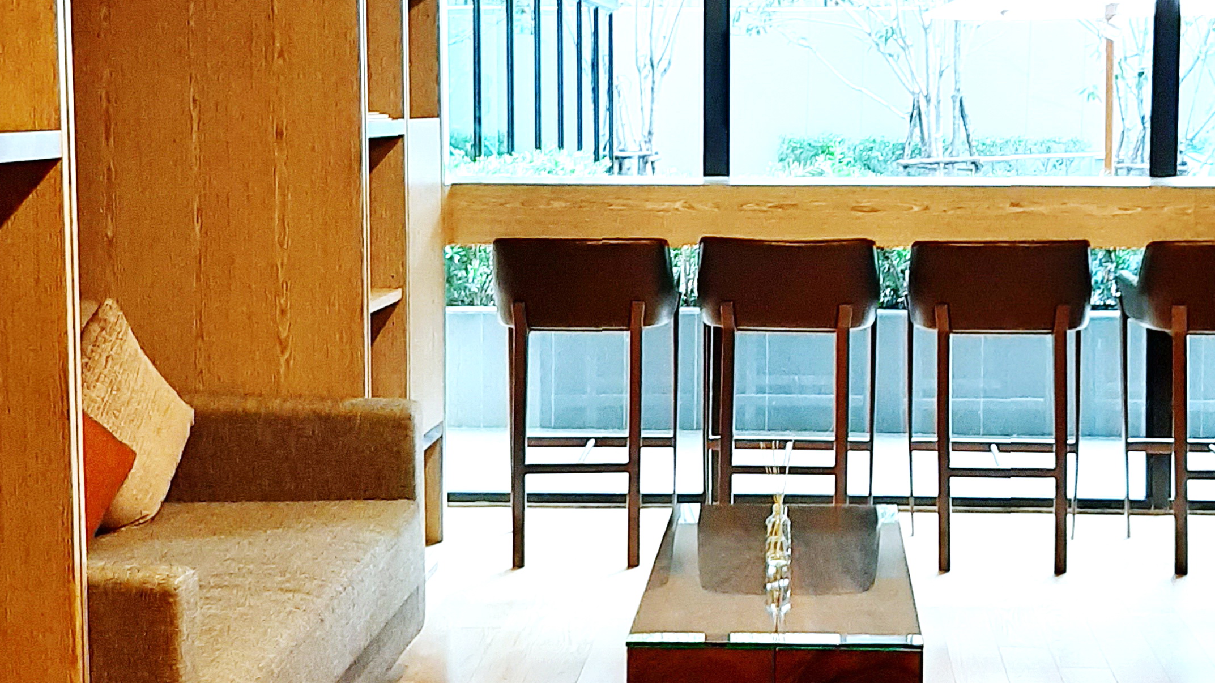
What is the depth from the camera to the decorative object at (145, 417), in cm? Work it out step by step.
Edges: (113, 300), (123, 527)
Physical span parallel to the image plane ~ 50.5 cm
Apparent span = sqrt((123 - 113)**2 + (527 - 300)**2) = 227 px
Focal length ~ 1710 px
Distance from the camera = focal length * physical span / apparent span = 1710 * 50.5 / 227 = 380.4 cm
